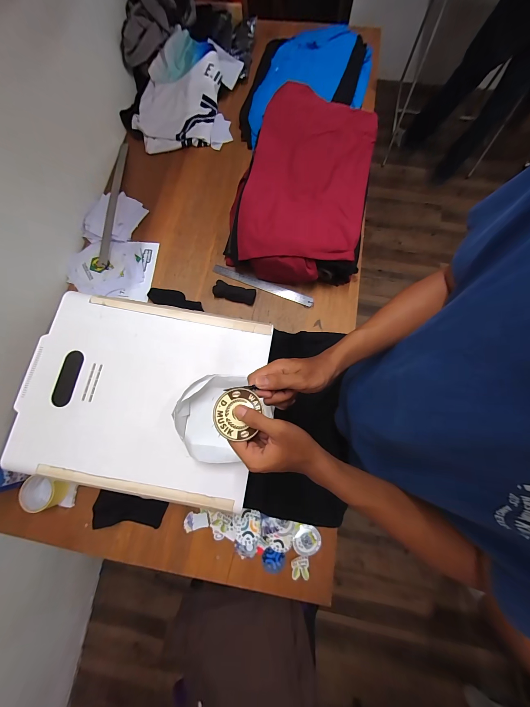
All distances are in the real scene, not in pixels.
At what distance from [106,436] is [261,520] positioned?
41.2 cm

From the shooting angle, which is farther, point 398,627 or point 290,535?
point 398,627

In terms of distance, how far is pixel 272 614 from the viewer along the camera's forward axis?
2.543ft

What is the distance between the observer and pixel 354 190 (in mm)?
746

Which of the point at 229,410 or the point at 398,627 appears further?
the point at 398,627

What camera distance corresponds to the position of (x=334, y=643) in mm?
1149

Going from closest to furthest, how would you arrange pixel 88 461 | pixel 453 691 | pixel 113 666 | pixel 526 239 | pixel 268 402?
pixel 526 239, pixel 268 402, pixel 88 461, pixel 453 691, pixel 113 666

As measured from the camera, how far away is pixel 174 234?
2.664 feet

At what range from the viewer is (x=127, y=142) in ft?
2.94

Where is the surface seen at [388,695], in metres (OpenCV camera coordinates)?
(0.549, 1.517, 1.125)

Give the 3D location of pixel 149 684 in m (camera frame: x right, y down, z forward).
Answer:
(-0.551, 1.579, 1.211)

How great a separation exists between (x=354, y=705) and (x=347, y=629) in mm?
278

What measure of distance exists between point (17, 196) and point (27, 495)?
793mm

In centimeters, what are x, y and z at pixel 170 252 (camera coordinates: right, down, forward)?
(-30.1, -32.0, 80.6)

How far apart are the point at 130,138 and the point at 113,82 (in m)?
0.19

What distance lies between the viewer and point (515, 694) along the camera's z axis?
1.10 metres

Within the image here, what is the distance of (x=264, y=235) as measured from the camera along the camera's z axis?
2.182ft

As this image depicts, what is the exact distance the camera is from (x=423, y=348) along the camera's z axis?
0.35 meters

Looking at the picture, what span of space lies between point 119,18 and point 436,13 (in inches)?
80.51

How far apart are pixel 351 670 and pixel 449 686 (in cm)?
43.5

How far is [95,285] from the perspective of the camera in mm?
779

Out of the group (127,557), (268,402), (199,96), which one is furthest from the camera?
(199,96)

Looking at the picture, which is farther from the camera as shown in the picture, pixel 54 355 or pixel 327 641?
pixel 327 641
